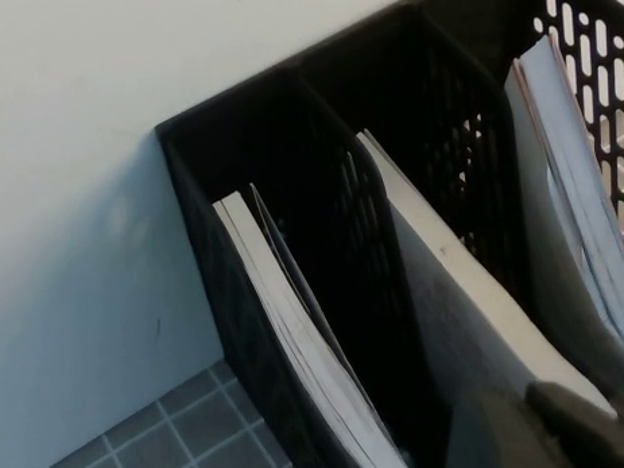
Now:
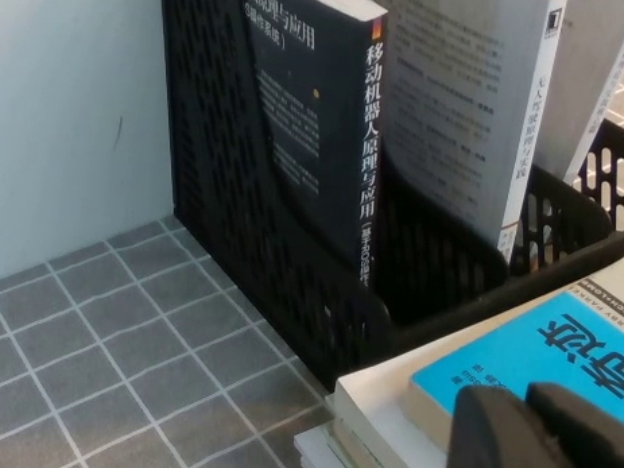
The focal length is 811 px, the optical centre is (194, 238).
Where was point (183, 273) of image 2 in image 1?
[238, 446]
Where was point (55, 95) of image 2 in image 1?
[92, 339]
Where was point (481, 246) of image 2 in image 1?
out of view
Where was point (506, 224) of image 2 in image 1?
out of view
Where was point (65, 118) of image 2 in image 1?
[104, 350]
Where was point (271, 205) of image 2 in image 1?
out of view
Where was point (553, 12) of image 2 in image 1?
hidden
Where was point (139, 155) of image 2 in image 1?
[183, 347]
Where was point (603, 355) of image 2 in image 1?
out of view
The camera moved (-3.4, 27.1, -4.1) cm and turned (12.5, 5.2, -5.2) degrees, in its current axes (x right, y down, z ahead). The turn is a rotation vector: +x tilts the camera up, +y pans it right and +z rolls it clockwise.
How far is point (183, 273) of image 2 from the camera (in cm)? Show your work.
Same point in image 1: (238, 446)
Lens distortion: small
Without the rotation = (238, 446) rotated by (-12.5, -5.2, 5.2) degrees = (136, 649)
Parallax in y = 649 − 273 = 376 px
Pixels from centre = 649 − 238 = 411 px
Depth = (focal length × move down − pixels from centre × move ahead) ÷ parallax = (811 × 27.1 − 411 × (-4.1)) ÷ 376 = (21978.1 − (-1685.1)) ÷ 376 = 23663.2 ÷ 376 = 62.9 cm
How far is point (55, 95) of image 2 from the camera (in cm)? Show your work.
Same point in image 1: (92, 339)
Lens distortion: small
Without the rotation = (92, 339) rotated by (-12.5, -5.2, 5.2) degrees = (-9, 516)
Parallax in y = 516 − 95 = 421 px
Pixels from centre = 516 − 238 = 278 px
Depth = (focal length × move down − pixels from centre × move ahead) ÷ parallax = (811 × 27.1 − 278 × (-4.1)) ÷ 421 = (21978.1 − (-1139.8)) ÷ 421 = 23117.9 ÷ 421 = 54.9 cm
